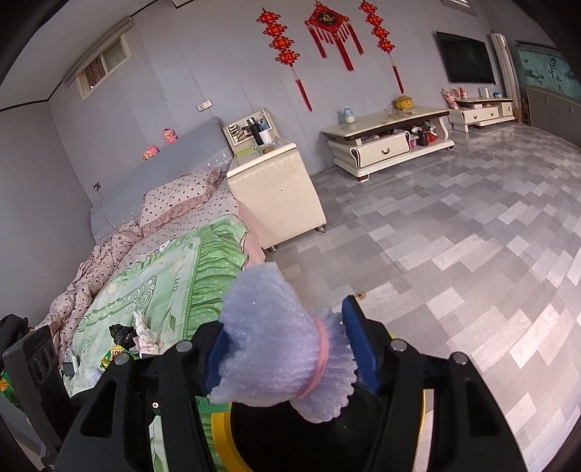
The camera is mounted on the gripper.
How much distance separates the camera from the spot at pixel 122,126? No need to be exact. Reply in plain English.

1.7 metres.

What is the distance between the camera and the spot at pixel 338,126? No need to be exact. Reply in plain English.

Approximately 2.1 metres.

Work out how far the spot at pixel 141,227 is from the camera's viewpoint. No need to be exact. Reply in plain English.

Depth: 1.6 metres.

